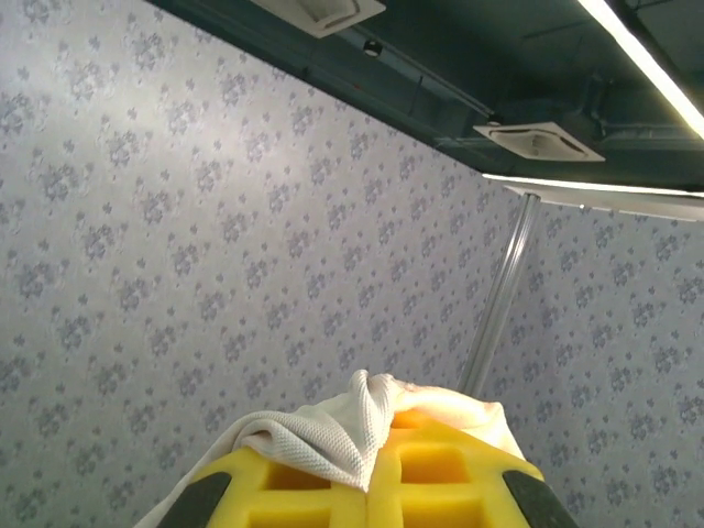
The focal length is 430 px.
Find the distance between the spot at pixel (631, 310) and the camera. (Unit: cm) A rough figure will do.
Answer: 81 centimeters
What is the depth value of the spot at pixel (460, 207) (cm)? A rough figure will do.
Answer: 92 centimeters
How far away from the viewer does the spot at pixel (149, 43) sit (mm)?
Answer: 549 millimeters
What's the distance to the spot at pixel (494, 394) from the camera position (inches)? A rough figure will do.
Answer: 40 inches
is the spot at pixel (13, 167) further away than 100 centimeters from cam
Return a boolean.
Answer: false
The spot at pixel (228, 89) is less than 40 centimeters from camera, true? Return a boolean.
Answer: false
